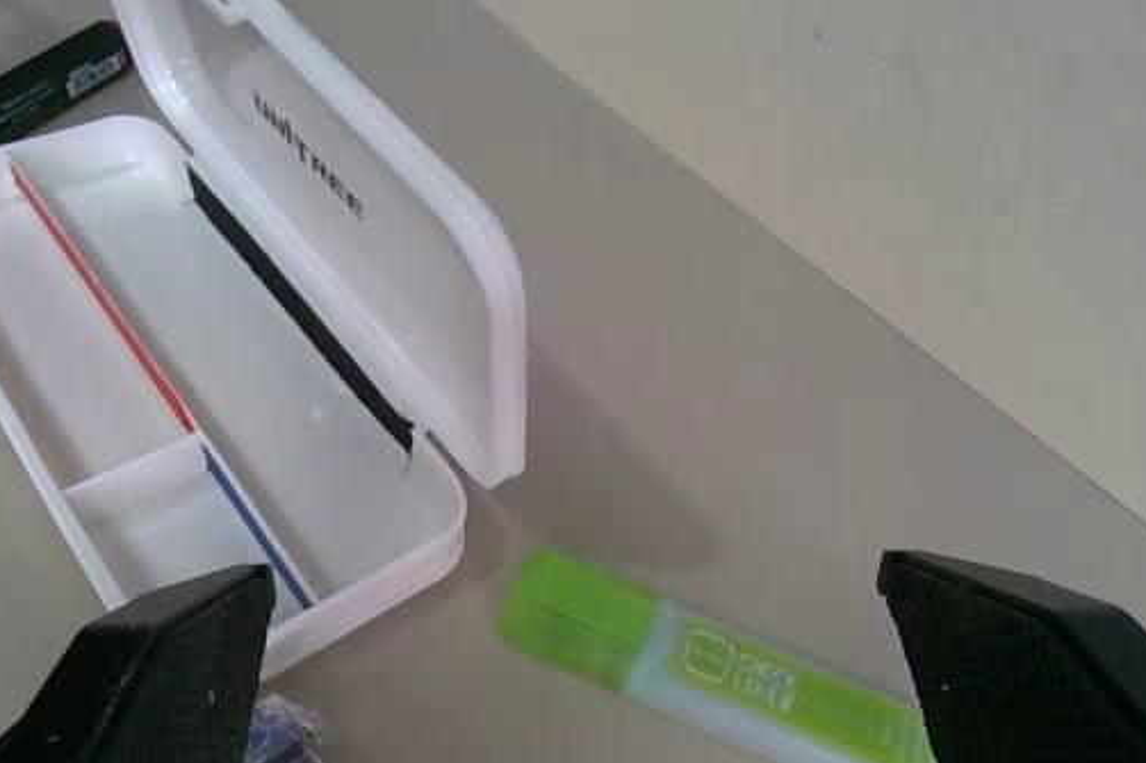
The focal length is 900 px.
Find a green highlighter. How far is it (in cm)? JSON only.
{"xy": [609, 632], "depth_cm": 20.2}
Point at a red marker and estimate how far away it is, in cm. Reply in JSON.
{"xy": [74, 69], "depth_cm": 29.9}
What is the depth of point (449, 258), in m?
0.164
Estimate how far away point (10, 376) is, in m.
0.233
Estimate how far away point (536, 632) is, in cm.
20.4
